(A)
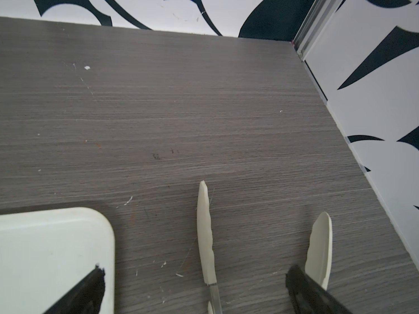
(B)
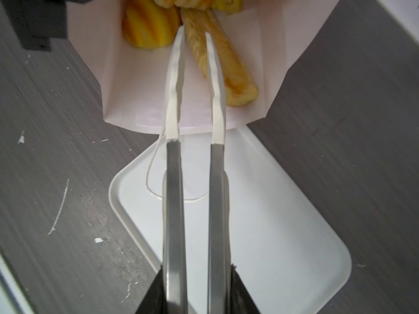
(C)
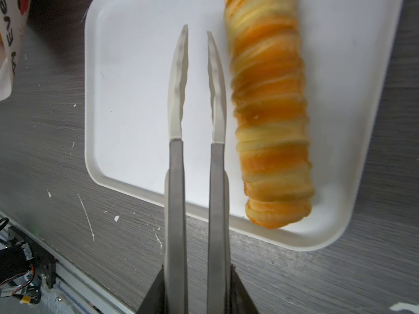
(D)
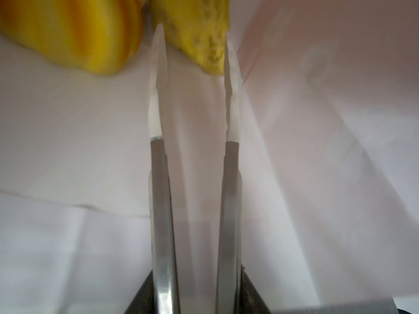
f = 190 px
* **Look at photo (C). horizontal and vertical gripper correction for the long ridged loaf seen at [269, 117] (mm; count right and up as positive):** [50, 61]
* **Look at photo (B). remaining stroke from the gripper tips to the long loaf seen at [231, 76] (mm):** 187
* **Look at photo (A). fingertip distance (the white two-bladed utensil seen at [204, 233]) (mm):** 80
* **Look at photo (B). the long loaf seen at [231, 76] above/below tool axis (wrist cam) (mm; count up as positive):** 80
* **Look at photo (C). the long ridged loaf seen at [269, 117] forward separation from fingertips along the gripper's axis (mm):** 66
